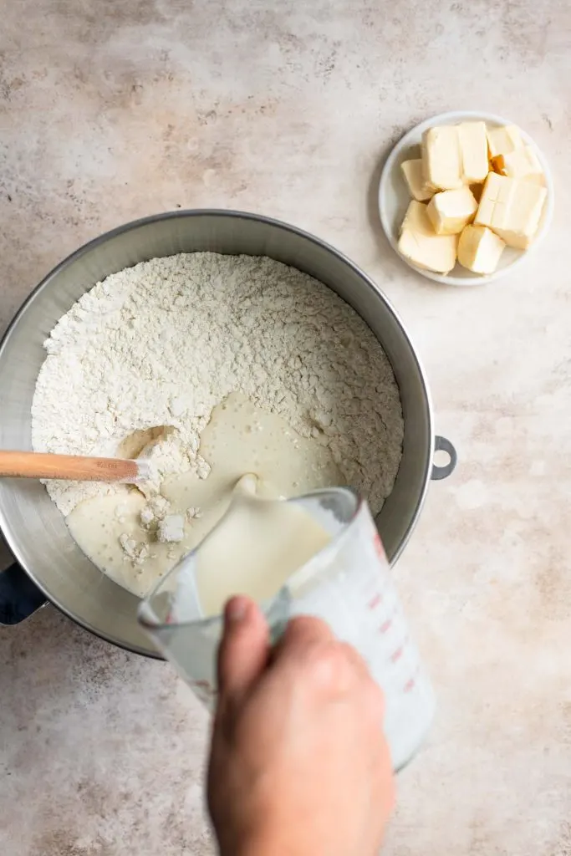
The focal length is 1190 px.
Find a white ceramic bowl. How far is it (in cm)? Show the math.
Pixel: (400, 199)
Endpoints: (392, 150), (524, 260)
Size in the image = √((524 − 392)² + (260 − 150)²) = 172 px
Actual size ≈ 10.2 cm
Distance = focal length × actual size / size in the image = 1190 × 10.2 / 172 = 70.6 cm
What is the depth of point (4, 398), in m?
0.631
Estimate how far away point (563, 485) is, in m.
0.717
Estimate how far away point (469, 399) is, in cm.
71.3
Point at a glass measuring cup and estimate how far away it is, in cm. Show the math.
Pixel: (323, 596)
Endpoints: (156, 585), (408, 634)
Size in the image = √((408 − 156)² + (634 − 585)²) = 257 px
Actual size ≈ 10.6 cm
Distance = focal length × actual size / size in the image = 1190 × 10.6 / 257 = 49.1 cm
